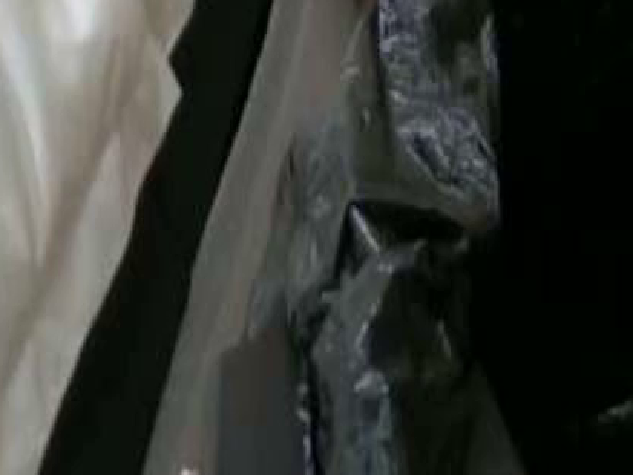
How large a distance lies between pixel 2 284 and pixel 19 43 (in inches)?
3.92

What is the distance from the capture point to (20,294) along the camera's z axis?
373mm

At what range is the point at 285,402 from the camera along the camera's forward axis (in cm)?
10.8

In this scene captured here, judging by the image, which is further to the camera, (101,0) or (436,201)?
(101,0)

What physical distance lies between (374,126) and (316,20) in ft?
2.79

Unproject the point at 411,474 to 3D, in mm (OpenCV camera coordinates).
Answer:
(11, 21, 89)

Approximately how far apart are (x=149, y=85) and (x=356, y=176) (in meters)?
0.41

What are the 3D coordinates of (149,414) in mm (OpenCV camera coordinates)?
(-123, 97, 532)

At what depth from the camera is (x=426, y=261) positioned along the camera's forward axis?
10.6cm

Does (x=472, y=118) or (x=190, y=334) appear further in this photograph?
(x=190, y=334)

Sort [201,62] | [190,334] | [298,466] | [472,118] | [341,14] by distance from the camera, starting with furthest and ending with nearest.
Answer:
[341,14], [201,62], [190,334], [472,118], [298,466]

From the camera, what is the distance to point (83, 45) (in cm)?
43.2

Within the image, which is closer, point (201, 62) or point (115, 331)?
point (115, 331)

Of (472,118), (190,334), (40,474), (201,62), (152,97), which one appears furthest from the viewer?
(201,62)

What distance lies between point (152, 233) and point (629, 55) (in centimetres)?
45.6

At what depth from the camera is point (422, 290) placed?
0.10m

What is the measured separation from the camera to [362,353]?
9.8 cm

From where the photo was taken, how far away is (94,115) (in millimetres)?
437

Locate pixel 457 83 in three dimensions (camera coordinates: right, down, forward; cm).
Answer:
(2.2, -1.8, 12.3)

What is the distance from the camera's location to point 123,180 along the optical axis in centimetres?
46.9

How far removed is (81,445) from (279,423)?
0.38m

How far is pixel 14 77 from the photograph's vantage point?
0.39 m
